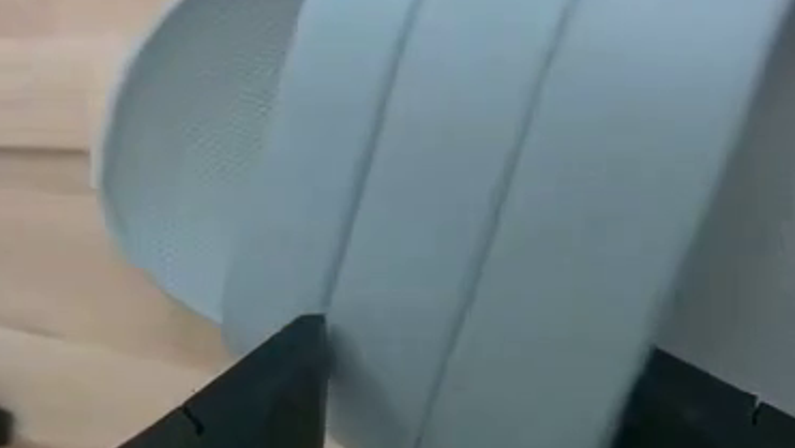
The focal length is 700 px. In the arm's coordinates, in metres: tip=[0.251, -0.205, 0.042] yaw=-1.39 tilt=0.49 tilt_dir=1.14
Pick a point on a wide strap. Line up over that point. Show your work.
Wide strap: pixel (463, 166)
Spot straight below the gripper: (464, 343)
Gap right in the picture ≈ 0.004 m
Gap up in the picture ≈ 0.028 m
Picture right, in the arm's axes = (cos(yaw), sin(yaw)) = (cos(-1.39), sin(-1.39)) = (0.180, -0.984)
Picture up, in the arm's axes = (-sin(yaw), cos(yaw)) = (0.984, 0.180)
Move = gap right × picture right + gap up × picture up = 0.004 × (0.180, -0.984) + 0.028 × (0.984, 0.180) = (0.028, 0.001) m
Goal = tip + move = (0.251, -0.205) + (0.028, 0.001) = (0.279, -0.204) m
Distance to move = √(0.028² + 0.001²) = 0.028 m
Lined up already (within 0.02 m)? 0.028 ≥ 0.02, so no
